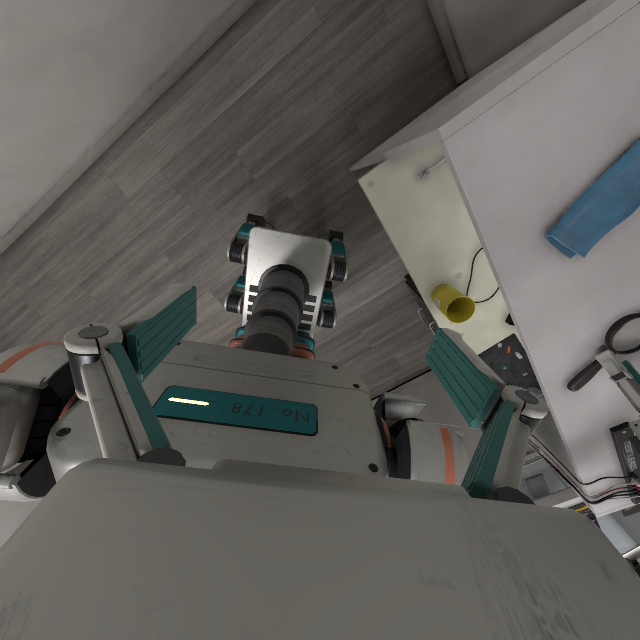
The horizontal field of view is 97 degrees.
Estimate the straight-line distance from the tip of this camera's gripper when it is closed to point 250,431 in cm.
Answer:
24.2

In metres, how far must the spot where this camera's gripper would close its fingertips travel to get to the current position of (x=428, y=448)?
0.290

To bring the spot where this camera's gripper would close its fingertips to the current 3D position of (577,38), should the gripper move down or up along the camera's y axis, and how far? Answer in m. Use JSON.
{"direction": "up", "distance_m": 0.355}

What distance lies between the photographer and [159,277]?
1.633 meters

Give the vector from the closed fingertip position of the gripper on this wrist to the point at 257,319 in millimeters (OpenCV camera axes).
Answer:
(-160, -4, 555)

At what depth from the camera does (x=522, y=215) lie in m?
0.443

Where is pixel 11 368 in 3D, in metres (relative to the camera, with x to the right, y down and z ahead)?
(-0.367, 0.058, 0.336)

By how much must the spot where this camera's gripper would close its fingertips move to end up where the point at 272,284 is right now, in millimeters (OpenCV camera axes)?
(-150, -116, 724)

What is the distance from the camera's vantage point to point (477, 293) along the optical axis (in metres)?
0.875

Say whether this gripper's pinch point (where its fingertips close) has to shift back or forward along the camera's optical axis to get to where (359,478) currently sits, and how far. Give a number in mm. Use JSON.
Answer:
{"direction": "back", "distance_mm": 114}

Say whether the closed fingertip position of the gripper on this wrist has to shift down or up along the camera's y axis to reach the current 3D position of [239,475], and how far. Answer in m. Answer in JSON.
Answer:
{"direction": "down", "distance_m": 0.024}

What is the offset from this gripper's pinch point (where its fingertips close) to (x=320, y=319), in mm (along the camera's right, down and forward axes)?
(3, -5, 1048)

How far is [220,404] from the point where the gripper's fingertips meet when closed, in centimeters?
27.0

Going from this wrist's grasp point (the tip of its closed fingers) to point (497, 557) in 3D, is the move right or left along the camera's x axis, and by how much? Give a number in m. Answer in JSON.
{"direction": "right", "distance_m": 0.029}

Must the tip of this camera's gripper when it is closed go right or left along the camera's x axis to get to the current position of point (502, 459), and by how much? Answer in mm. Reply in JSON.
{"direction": "right", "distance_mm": 57}

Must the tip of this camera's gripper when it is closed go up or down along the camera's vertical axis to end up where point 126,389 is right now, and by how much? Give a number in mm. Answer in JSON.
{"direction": "down", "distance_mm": 18}

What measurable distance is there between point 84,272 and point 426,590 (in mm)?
2104

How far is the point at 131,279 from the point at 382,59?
1686 millimetres

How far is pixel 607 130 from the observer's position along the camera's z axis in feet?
1.299

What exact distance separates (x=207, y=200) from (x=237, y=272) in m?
0.398
